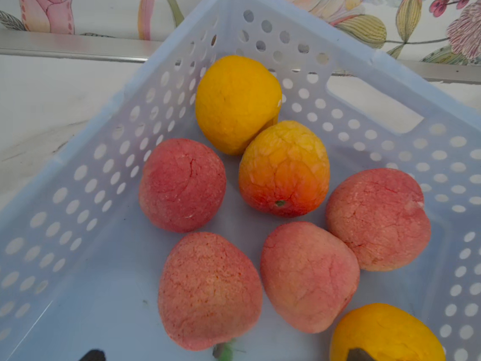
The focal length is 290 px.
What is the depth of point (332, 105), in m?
0.218
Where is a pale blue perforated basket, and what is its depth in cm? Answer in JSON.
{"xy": [64, 261], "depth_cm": 17.6}
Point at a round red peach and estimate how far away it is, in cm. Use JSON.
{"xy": [209, 298], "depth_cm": 14.3}
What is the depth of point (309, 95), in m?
0.221
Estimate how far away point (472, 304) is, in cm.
18.5
